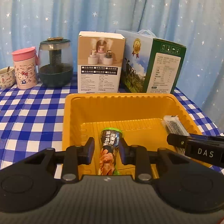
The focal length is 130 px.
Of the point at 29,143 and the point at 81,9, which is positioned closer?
the point at 29,143

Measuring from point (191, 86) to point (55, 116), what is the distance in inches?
31.53

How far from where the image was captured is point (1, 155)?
18.4cm

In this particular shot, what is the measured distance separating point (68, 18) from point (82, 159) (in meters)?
0.66

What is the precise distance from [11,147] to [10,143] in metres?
0.01

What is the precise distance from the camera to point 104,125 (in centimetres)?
29.6

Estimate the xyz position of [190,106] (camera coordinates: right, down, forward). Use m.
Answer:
(0.298, -0.018, 0.423)

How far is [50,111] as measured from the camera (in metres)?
0.32

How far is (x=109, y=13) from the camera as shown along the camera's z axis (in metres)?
0.43

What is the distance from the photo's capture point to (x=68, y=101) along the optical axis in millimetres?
244

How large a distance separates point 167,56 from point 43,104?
37.1cm

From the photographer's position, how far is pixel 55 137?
0.836 feet

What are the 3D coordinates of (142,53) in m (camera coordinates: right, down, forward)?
(0.082, -0.156, 0.311)

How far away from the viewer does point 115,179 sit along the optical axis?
0.06m

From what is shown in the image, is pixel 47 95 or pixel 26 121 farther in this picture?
pixel 47 95

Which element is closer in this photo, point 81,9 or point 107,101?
point 107,101

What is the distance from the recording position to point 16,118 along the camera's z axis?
0.885 ft
